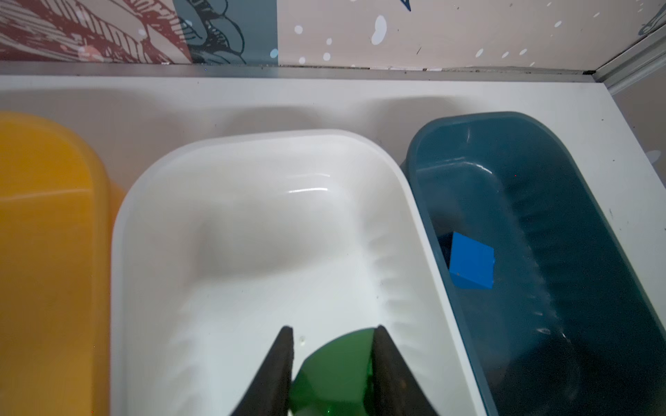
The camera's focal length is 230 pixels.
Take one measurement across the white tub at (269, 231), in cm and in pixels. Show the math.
True size ≈ 16.7 cm
Edges: (112, 273), (438, 273)
Size in the image = 438 - 112 = 326 px
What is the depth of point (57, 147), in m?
0.123
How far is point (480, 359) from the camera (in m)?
0.195
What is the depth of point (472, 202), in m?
0.241
